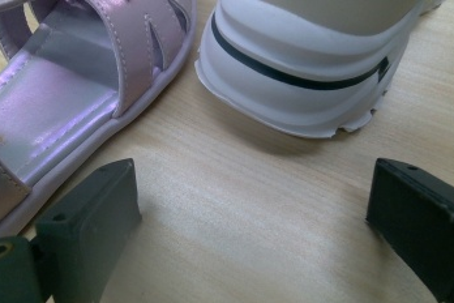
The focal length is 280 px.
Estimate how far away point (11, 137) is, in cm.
10.5
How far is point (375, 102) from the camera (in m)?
0.11
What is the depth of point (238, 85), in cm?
10.0
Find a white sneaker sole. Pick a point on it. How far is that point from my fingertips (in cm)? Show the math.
Where the fingertips would meet: at (250, 173), depth ≈ 11.2 cm
White sneaker sole: at (317, 72), depth ≈ 8.8 cm
Ahead = object depth - fingertip depth = 8.8 - 11.2 = -2.4 cm
Right of the fingertips ≈ 1.9 cm
Down from the fingertips ≈ -3.2 cm
Distance = √(ahead² + right² + down²) = √((-2.4)² + 1.9² + (-3.2)²) = 4.4 cm
